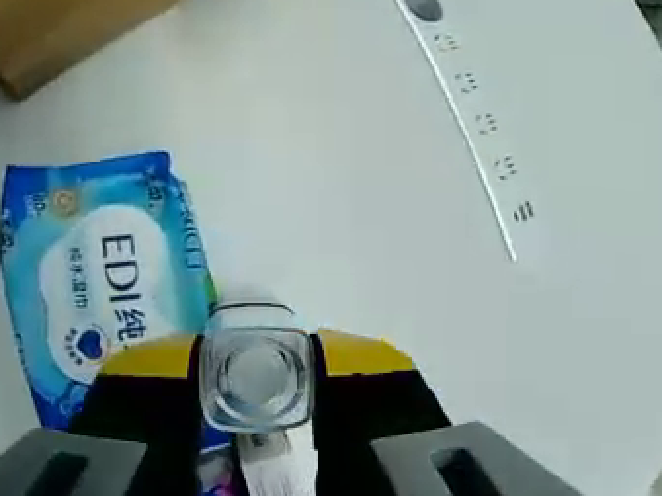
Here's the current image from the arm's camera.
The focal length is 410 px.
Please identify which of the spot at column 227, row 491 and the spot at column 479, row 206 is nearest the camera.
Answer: The spot at column 227, row 491.
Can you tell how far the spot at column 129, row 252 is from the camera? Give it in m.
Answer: 0.202m.
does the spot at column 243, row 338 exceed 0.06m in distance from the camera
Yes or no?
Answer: Yes.
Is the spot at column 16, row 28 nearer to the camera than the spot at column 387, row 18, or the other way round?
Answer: The spot at column 16, row 28.
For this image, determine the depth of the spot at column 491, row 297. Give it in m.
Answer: 0.316m.
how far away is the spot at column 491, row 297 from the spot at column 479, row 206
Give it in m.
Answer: 0.075m.
